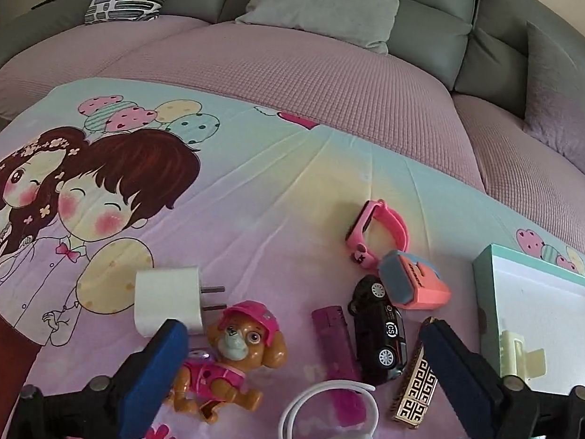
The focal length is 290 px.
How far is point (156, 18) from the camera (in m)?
0.645
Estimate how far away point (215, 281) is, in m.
0.192
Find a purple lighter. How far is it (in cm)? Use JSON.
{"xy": [336, 341], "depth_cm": 17.5}
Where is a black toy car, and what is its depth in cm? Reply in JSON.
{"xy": [378, 332], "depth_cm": 16.5}
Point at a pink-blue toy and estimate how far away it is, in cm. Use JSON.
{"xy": [414, 280], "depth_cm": 16.4}
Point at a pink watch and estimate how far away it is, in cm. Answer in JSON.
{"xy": [376, 228], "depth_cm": 24.7}
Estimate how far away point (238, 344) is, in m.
0.141
